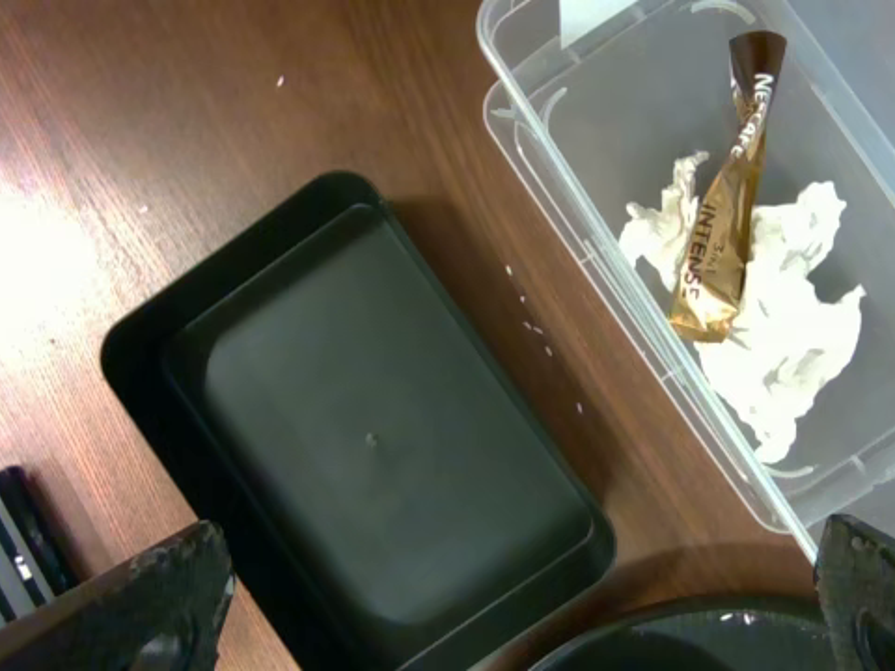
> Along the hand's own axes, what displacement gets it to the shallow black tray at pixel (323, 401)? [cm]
13 cm to the left, 13 cm down and 24 cm forward
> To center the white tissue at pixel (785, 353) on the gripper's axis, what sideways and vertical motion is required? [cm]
14 cm to the right and 9 cm down
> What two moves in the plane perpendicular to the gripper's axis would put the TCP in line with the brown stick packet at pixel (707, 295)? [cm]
10 cm to the right and 5 cm down
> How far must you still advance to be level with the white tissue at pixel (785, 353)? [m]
0.23 m
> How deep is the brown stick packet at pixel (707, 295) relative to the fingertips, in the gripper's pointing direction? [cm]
24 cm
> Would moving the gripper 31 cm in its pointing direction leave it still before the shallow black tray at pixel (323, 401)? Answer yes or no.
no
